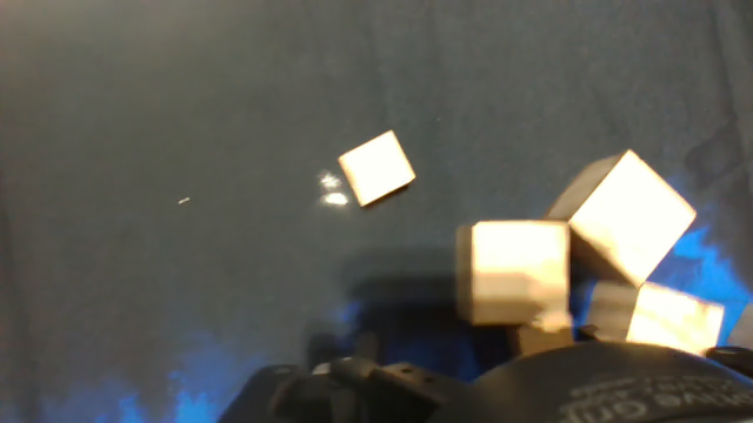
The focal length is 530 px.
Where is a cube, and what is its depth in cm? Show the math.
Location: (513, 253)
Endpoints: (513, 221), (513, 323)
Size in pixels = 323 − 221 = 102 px
Real size ≈ 5.2 cm
Distance = focal length × real size / size in pixels = 530 × 5.2 / 102 = 27.0 cm
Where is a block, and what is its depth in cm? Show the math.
Location: (378, 169)
Endpoints: (349, 182), (404, 154)
Size in pixels = √((404 − 349)² + (182 − 154)²) = 62 px
Real size ≈ 3.3 cm
Distance = focal length × real size / size in pixels = 530 × 3.3 / 62 = 28.2 cm
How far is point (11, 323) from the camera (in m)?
0.301
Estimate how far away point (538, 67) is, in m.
0.328
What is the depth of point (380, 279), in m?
0.315
